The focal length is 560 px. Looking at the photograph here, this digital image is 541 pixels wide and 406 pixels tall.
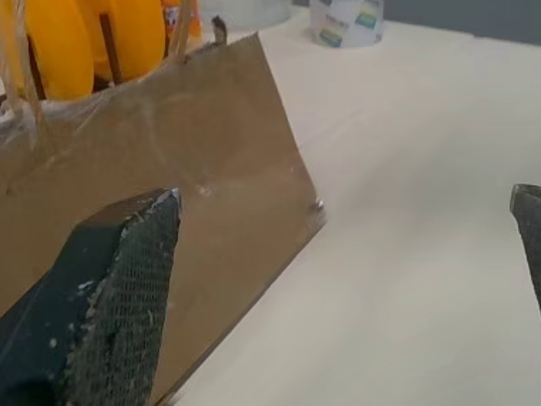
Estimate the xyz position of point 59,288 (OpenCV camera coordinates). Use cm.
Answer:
(-2.5, 1.0, 7.0)

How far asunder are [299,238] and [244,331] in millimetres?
68

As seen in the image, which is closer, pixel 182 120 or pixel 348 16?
pixel 182 120

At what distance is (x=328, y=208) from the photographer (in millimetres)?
372

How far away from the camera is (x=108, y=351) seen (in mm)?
71

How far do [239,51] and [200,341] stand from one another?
148 mm

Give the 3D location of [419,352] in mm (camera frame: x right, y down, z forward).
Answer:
(70, 70, 264)

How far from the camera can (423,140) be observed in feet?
1.454

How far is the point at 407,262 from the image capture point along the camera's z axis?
319 mm

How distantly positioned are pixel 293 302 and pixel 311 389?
56mm

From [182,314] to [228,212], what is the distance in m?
0.055

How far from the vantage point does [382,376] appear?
25.5 centimetres

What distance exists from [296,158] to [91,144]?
0.134 metres

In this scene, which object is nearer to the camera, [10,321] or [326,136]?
[10,321]

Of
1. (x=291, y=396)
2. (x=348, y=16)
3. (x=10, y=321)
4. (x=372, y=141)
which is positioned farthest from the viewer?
(x=348, y=16)

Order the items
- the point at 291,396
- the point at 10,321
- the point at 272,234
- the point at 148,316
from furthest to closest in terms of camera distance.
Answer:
the point at 272,234
the point at 291,396
the point at 148,316
the point at 10,321

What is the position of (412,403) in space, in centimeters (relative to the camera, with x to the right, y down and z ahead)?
(6.0, 8.5, 24.2)

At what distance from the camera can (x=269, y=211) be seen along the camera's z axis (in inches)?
12.27

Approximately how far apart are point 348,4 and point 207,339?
1.555 ft

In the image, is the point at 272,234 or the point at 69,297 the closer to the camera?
the point at 69,297

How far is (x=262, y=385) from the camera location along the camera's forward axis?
0.849 ft

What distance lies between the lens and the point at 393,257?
32.5 cm

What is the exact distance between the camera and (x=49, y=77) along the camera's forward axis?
1.469 feet
